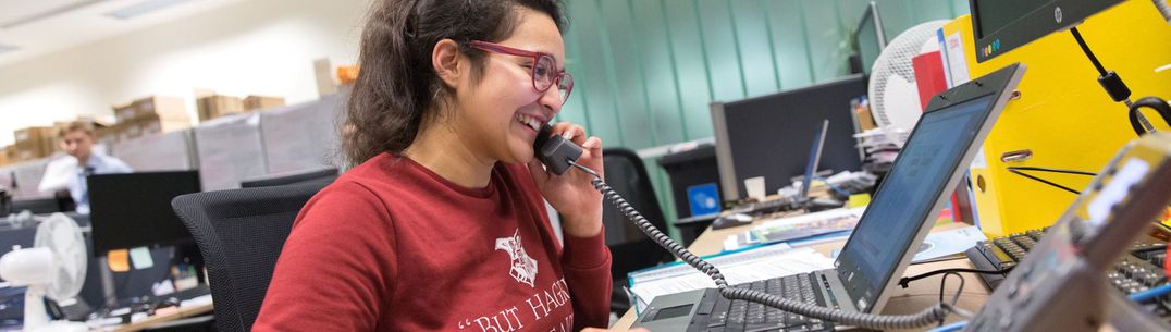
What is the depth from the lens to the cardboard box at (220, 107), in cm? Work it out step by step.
Opposite edges: (197, 110), (243, 100)
Actual span across the line of sight: about 32.4 cm
Span in the image = sqrt((243 - 197)^2 + (110 - 100)^2) = 47 px
Focal length: about 790 px
Distance from the camera = focal length * actual span / span in the image = 790 * 32.4 / 47 = 544.6 cm
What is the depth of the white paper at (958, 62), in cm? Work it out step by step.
Opposite edges: (949, 33), (961, 84)
Actual span across the line of sight: about 7.4 cm
Span in the image = sqrt((961 - 949)^2 + (84 - 33)^2) = 52 px
Distance from the camera = focal length * actual span / span in the image = 790 * 7.4 / 52 = 112.4 cm
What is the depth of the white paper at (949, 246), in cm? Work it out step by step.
Opposite edges: (912, 257), (987, 239)
Actual span across the line of sight: about 10.8 cm
Span in the image = sqrt((987 - 912)^2 + (257 - 239)^2) = 77 px
Distance from the camera = focal length * actual span / span in the image = 790 * 10.8 / 77 = 110.8 cm
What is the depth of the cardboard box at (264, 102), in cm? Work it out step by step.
Opposite edges: (243, 104), (285, 99)
Actual span across the line of sight: about 28.2 cm
Span in the image = sqrt((285 - 243)^2 + (104 - 99)^2) = 42 px
Distance from the camera = focal length * actual span / span in the image = 790 * 28.2 / 42 = 530.4 cm
